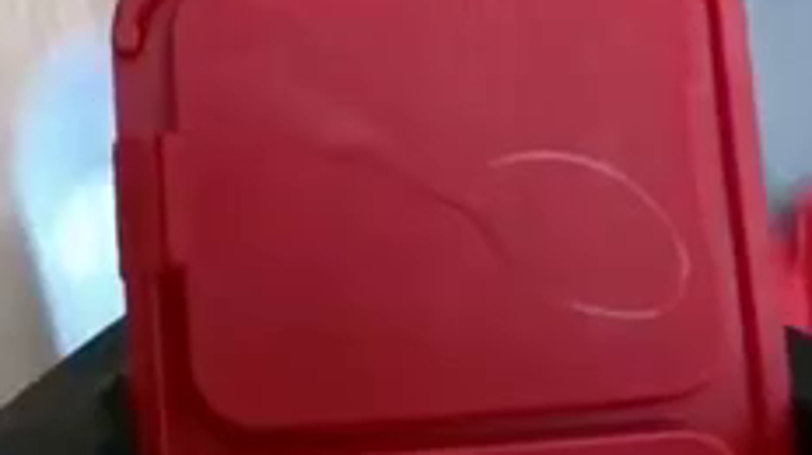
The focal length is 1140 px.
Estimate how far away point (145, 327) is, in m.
0.078
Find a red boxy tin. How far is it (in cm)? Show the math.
Position in the image: (432, 320)
Edges: (130, 360), (777, 320)
Span in the image = sqrt((777 - 130)**2 + (360 - 320)**2) = 648 px
Actual span ~ 4.5 cm
Distance from the camera = focal length * actual span / span in the image = 1140 * 4.5 / 648 = 7.9 cm
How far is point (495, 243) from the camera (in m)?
0.078
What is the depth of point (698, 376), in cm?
7.7
